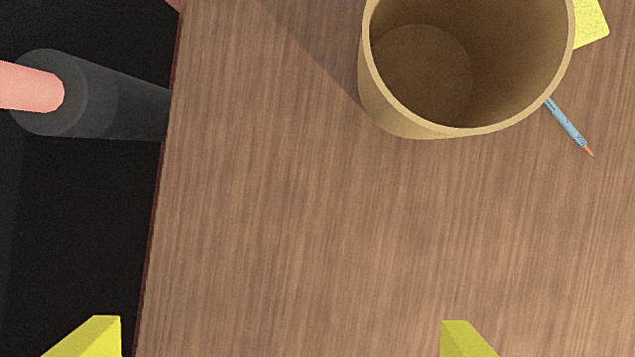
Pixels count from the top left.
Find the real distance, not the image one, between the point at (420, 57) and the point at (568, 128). approximately 6.5 in
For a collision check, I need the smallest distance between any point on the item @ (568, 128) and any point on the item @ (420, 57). approximately 2.0 in
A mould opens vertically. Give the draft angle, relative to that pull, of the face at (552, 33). approximately 0°
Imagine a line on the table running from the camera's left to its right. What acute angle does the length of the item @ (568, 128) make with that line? approximately 50°
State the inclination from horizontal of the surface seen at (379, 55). approximately 0°
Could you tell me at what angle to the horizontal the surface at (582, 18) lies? approximately 0°
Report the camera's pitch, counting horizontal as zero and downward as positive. approximately 86°
